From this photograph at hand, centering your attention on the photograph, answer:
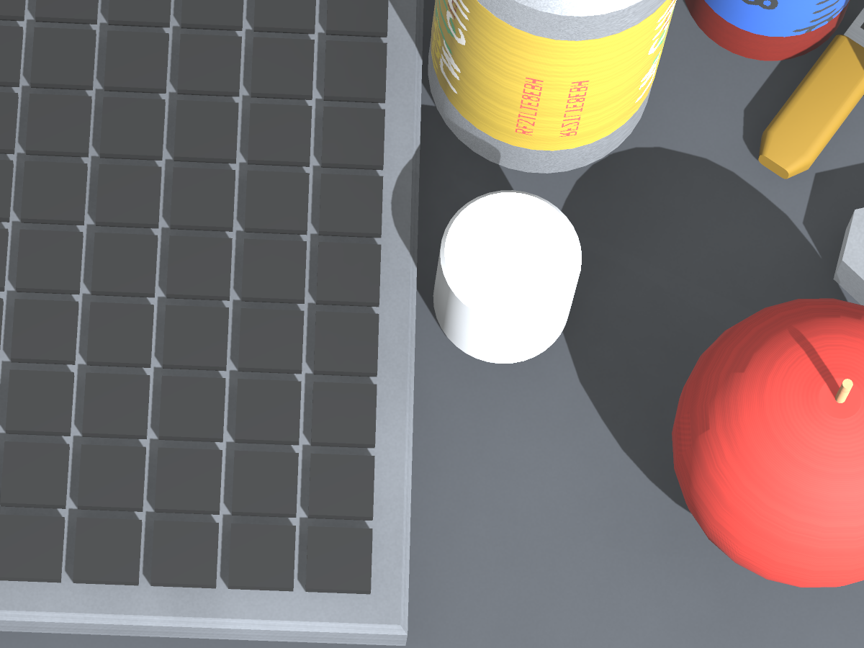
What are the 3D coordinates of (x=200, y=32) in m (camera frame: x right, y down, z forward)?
(-0.061, -0.077, 0.871)

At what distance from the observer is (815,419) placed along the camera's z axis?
78.8cm

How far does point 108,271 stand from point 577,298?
12.2cm

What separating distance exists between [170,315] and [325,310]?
0.130 ft

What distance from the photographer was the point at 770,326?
0.805 m

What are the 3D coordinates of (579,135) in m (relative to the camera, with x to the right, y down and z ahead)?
(0.038, -0.049, 0.857)

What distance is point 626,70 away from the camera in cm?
83.0

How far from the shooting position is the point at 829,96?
0.880m

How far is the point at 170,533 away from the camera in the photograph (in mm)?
819

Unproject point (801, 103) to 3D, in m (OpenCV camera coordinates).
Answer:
(0.098, -0.058, 0.879)

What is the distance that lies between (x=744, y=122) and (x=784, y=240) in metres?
0.035

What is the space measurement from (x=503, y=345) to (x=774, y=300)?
76 mm

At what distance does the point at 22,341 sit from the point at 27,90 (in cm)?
7.1

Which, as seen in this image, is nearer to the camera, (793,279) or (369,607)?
(369,607)

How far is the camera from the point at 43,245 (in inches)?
33.23

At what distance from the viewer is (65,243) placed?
84.5 cm

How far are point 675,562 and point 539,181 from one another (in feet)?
0.358

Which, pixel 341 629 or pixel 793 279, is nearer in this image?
pixel 341 629

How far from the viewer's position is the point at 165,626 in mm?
816

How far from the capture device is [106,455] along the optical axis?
2.707 ft
